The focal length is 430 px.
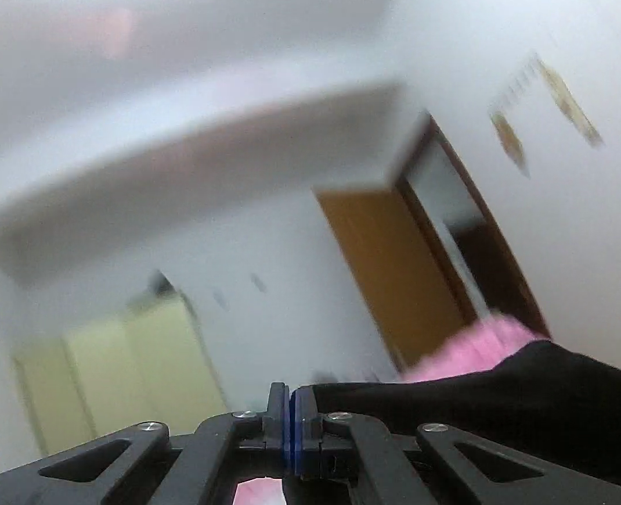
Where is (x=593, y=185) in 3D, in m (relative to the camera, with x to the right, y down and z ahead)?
(1.147, -0.293, 1.472)

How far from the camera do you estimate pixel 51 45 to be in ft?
4.88

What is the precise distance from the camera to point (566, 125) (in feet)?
4.90

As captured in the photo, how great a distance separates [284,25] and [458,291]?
1.93 metres

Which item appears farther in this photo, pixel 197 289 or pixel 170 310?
pixel 197 289

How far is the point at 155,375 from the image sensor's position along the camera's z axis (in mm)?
2094

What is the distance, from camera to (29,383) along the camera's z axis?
1.94 meters

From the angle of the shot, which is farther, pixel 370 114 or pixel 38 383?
pixel 370 114

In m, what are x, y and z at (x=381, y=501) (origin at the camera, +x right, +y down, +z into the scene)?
(0.012, 0.041, 0.062)

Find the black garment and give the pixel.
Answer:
(552,411)

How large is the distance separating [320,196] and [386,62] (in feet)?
3.07

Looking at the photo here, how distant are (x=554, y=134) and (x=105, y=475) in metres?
1.93

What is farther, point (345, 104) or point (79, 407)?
point (345, 104)

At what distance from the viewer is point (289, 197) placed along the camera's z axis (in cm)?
298.0

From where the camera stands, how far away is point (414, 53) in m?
2.23

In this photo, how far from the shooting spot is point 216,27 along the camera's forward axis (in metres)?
1.89

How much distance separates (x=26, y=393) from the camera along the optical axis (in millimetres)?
1911

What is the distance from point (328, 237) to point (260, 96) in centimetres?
109.6
